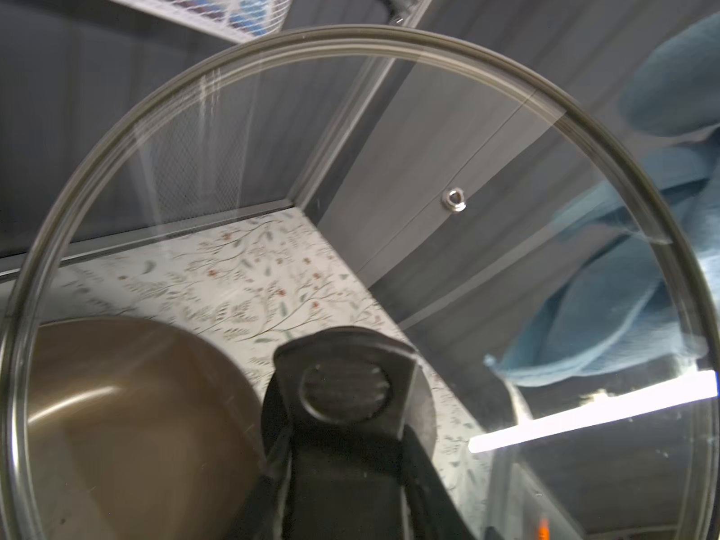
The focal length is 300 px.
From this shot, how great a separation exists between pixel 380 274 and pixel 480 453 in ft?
1.38

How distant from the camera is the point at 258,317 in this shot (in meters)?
0.51

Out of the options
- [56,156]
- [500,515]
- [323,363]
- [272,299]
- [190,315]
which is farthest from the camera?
[500,515]

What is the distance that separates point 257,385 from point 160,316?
0.542ft

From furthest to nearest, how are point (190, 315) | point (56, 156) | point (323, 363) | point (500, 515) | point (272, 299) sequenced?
1. point (500, 515)
2. point (272, 299)
3. point (190, 315)
4. point (56, 156)
5. point (323, 363)

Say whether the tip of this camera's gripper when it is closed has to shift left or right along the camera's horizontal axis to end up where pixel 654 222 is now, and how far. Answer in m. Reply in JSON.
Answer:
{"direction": "right", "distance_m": 0.127}

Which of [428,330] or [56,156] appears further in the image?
[428,330]

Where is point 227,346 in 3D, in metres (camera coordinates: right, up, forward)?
(-0.201, -0.108, 0.448)

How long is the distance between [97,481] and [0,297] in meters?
0.22

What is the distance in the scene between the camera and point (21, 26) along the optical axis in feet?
0.74

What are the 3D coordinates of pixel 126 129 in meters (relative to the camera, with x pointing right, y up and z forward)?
(-0.104, 0.058, 0.129)

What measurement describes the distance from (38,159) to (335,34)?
1.205 feet

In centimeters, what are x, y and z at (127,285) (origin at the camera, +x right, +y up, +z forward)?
(-32.6, -2.0, 40.6)

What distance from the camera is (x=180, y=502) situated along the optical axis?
308mm

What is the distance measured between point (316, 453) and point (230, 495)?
12.70 inches

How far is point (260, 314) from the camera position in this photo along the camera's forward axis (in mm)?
514

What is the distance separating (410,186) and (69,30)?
543mm

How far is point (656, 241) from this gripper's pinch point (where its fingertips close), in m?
0.15

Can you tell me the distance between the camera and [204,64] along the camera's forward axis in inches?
5.26

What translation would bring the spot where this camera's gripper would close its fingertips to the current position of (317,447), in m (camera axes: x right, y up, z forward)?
(-0.007, 0.005, -0.014)

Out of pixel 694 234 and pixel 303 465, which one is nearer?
pixel 303 465

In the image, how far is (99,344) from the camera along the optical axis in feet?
0.98

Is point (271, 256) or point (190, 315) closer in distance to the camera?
point (190, 315)

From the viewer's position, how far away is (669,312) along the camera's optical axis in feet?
0.43

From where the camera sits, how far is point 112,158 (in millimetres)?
129

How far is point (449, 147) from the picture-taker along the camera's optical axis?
0.59 meters

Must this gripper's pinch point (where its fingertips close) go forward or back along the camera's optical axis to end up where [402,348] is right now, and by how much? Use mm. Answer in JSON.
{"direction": "back", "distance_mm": 19}
